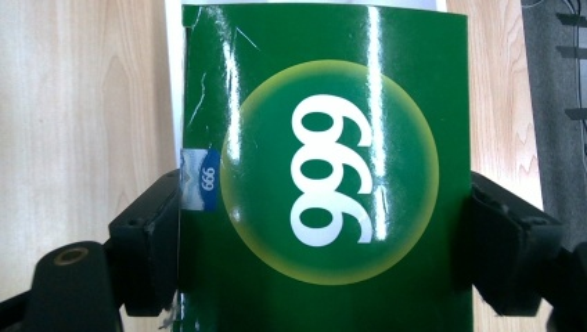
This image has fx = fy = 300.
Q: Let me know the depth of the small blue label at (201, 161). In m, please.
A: 0.076 metres
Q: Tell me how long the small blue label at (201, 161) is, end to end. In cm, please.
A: 1.5 centimetres
